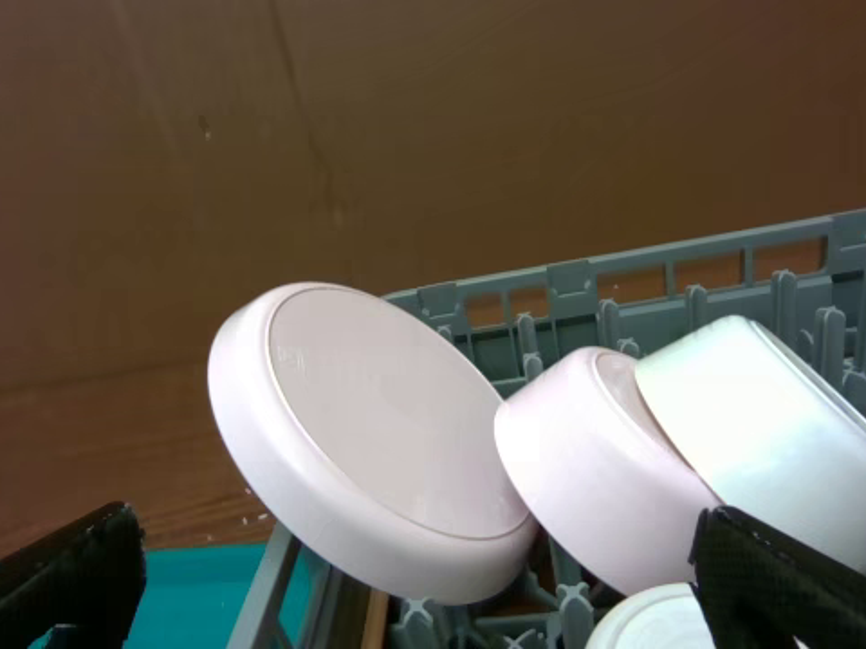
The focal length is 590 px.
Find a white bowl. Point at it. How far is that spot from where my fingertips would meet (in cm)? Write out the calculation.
Where the fingertips would meet: pixel (417, 537), depth ≈ 9.5 cm
White bowl: pixel (354, 404), depth ≈ 25.3 cm
Forward = object depth - fingertip depth = 25.3 - 9.5 = 15.8 cm
Right of the fingertips ≈ -2.7 cm
Down from the fingertips ≈ 0.1 cm
Total distance = √(forward² + right² + down²) = √(15.8² + (-2.7)² + 0.1²) = 16.0 cm
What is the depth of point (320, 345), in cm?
27.0
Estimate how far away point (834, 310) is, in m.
0.302
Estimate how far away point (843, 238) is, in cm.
39.1
